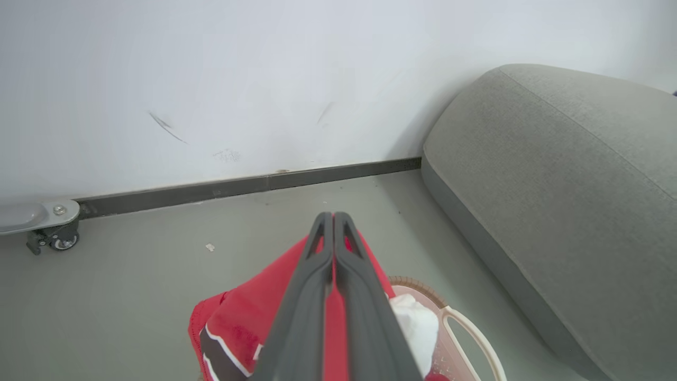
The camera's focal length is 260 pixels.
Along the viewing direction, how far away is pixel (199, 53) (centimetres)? 32.7 cm
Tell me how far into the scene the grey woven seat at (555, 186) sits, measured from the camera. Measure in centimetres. 38.2 cm
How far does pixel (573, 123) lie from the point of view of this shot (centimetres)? 37.3 cm
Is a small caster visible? yes
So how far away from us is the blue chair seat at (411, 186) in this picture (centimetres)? not in this picture
